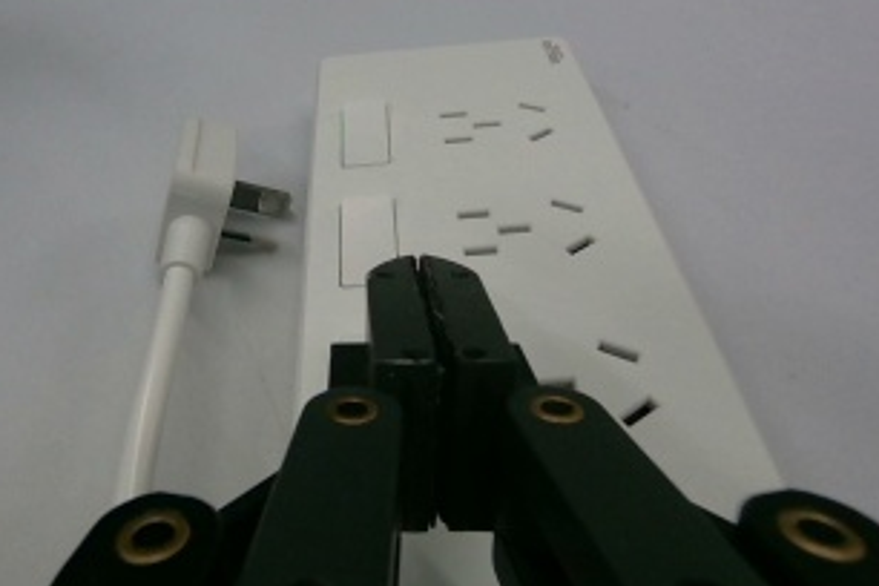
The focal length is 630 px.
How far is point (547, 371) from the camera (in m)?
0.123
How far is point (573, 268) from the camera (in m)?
0.140
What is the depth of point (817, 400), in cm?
13.9
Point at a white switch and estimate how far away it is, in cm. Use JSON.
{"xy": [366, 211], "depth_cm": 15.8}
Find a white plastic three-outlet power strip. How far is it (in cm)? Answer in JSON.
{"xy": [469, 168], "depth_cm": 16.8}
